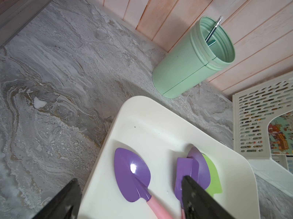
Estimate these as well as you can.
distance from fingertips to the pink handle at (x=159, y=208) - 20.0 centimeters
